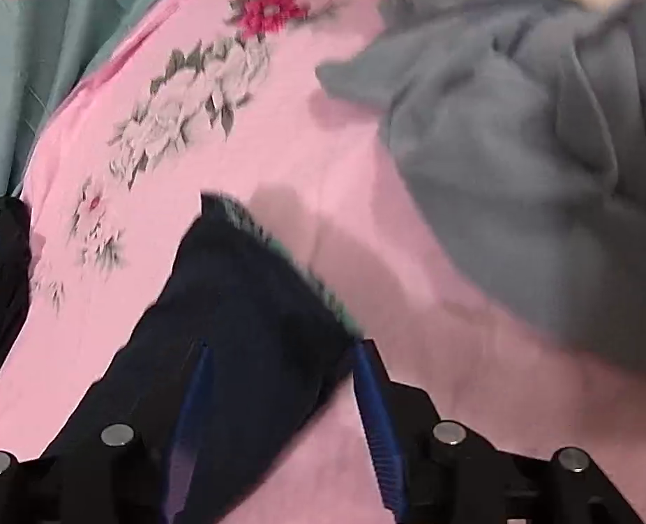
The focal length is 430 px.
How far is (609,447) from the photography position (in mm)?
96

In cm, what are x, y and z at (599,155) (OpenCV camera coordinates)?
(8.0, -2.9, 10.2)

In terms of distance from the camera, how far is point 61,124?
491mm

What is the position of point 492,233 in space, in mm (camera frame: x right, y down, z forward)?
(55, -9, 131)

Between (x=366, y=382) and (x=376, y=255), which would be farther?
(x=376, y=255)

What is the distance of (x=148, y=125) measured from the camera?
0.378m

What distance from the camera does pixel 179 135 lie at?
13.11 inches

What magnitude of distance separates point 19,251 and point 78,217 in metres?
0.105

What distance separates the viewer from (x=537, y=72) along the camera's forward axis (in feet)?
0.423

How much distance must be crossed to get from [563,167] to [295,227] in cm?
13.7

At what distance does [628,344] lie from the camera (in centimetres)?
10.0

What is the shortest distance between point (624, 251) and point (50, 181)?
1.944 ft

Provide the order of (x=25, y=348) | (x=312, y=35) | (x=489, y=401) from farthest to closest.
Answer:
(x=25, y=348) → (x=312, y=35) → (x=489, y=401)

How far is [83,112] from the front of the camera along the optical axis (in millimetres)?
488

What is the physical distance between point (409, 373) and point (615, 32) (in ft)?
0.435

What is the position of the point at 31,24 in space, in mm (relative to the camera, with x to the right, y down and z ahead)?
(-391, -323, 417)

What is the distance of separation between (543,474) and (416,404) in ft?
0.108

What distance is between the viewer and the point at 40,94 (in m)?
0.497

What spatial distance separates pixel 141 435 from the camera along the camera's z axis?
0.248 feet

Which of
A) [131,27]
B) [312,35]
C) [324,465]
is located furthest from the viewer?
[131,27]

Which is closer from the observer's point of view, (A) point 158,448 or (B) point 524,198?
(A) point 158,448

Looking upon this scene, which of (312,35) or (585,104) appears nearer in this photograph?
(585,104)

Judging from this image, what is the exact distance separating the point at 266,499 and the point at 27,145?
0.636 metres
